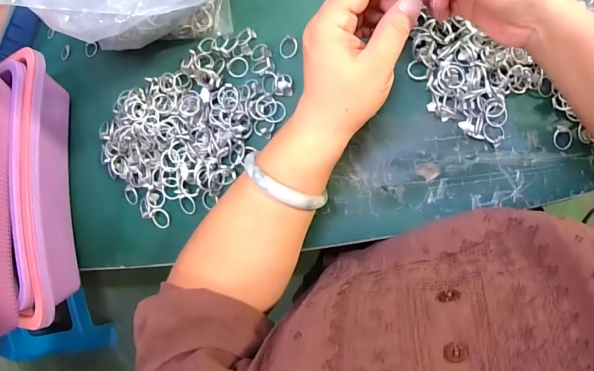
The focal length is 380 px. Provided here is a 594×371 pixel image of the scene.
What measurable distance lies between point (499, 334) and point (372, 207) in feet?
0.504

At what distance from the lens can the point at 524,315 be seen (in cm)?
17.2

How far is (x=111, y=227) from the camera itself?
0.378 meters

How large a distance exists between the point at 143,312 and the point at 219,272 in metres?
0.072

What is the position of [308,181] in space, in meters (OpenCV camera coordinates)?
(0.008, -0.003, 0.262)

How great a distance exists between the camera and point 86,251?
0.389 metres

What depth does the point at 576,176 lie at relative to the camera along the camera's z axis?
0.839 feet

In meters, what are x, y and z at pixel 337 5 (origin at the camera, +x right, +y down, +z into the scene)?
(0.022, -0.112, 0.214)

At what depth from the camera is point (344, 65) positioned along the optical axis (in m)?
0.216

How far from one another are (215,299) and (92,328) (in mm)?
1171

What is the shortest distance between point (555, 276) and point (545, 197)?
4.26 inches

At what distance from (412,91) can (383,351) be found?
209 millimetres

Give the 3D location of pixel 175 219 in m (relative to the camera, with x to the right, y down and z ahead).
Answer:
(-0.120, 0.034, 0.354)

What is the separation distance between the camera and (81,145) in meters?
0.397

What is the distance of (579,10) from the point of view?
160 millimetres

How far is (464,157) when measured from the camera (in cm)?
28.3

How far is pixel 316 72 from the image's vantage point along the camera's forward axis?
8.94 inches
